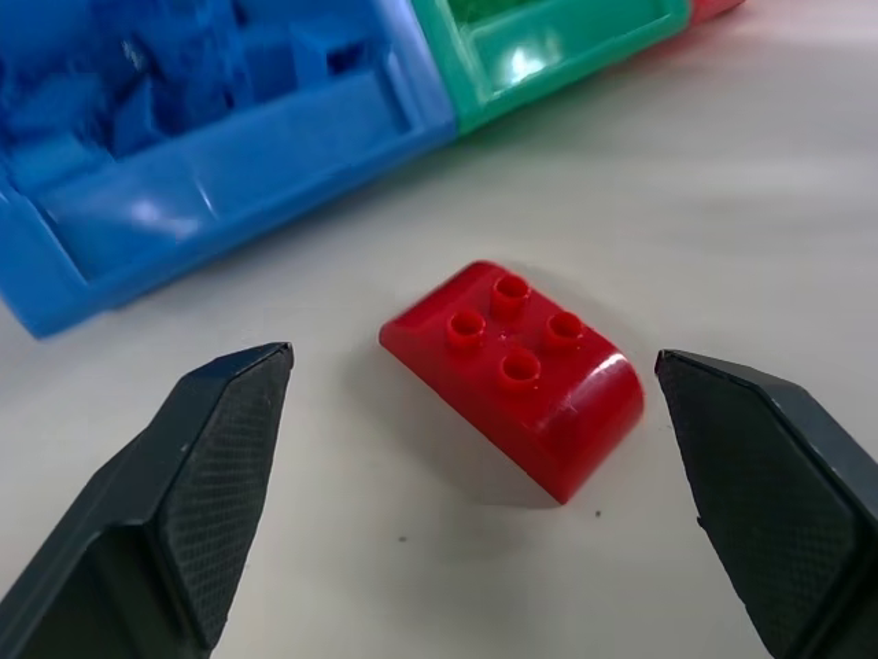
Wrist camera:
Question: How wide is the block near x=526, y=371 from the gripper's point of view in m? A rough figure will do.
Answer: 0.03

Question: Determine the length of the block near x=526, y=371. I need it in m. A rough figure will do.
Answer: 0.06

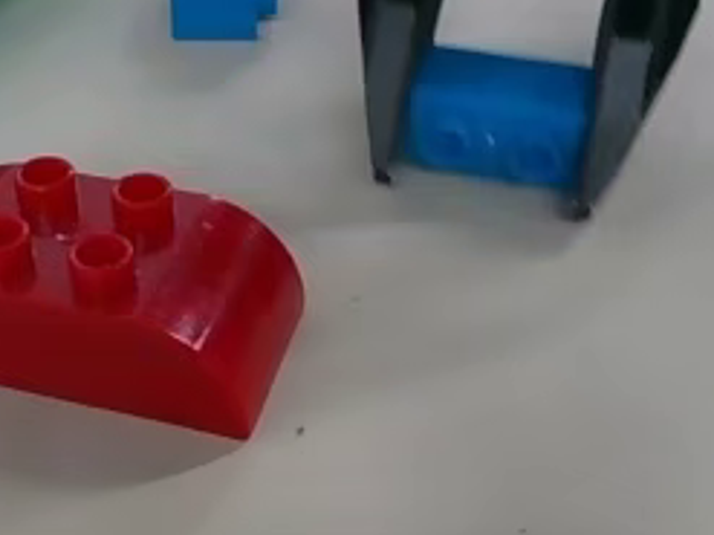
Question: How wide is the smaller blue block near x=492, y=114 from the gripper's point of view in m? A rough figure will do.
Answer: 0.02

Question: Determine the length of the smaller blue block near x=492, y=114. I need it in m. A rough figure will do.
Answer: 0.03

